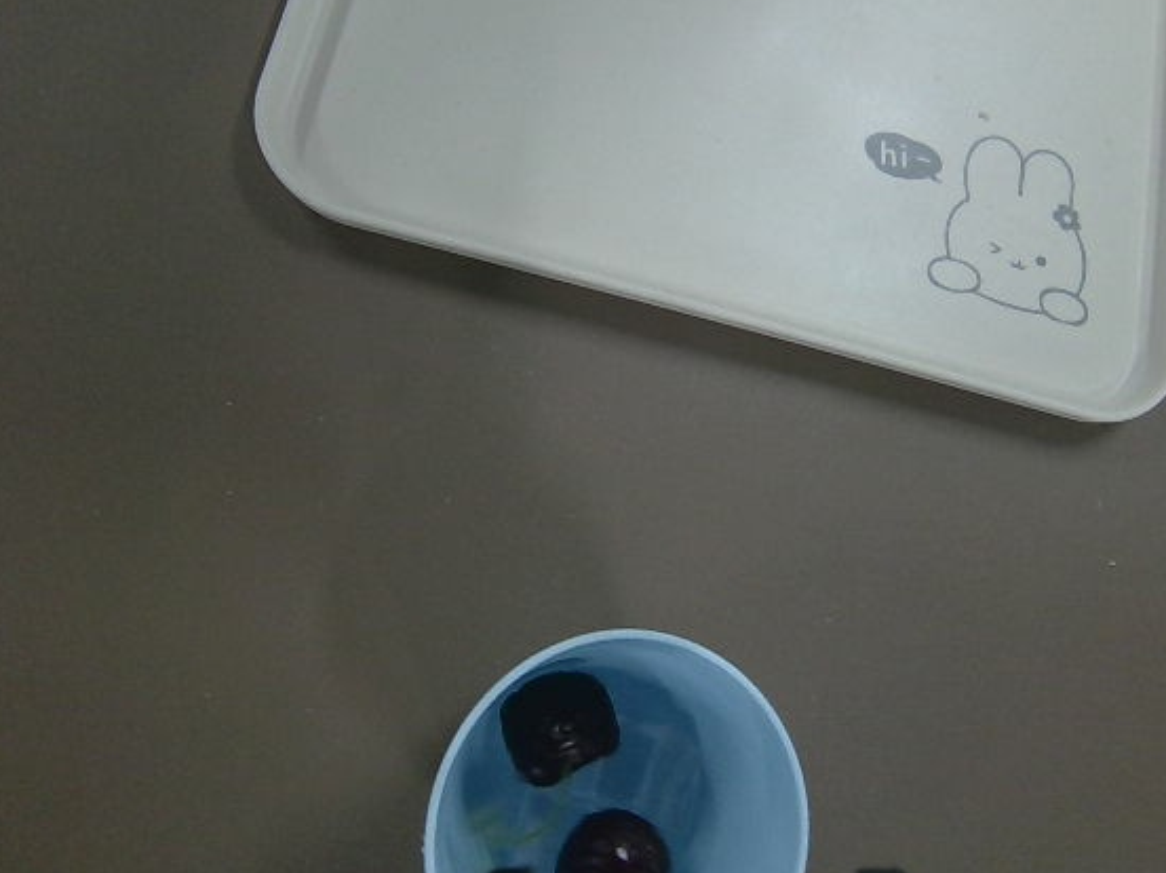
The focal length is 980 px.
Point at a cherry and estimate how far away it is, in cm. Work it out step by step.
Position in the image: (564, 728)
Edges: (508, 749), (610, 699)
Size in the image = √((610 - 508)² + (749 - 699)²) = 114 px
Actual size ≈ 2.8 cm
Depth = focal length × actual size / size in the image = 980 × 2.8 / 114 = 24.1 cm
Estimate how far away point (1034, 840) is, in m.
0.292
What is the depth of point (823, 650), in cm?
29.2
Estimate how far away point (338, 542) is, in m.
0.271
